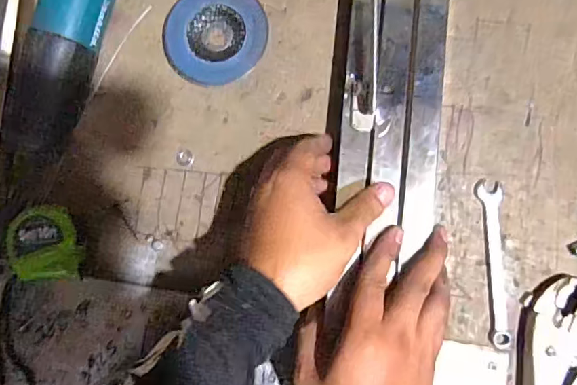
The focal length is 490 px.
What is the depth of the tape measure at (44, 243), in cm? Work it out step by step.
Endpoints: (4, 248), (84, 248)
Actual size ≈ 7.3 cm
Size in pixels = 84 - 4 = 80 px
Distance from the camera = focal length · actual size / size in pixels = 490 · 7.3 / 80 = 44.7 cm
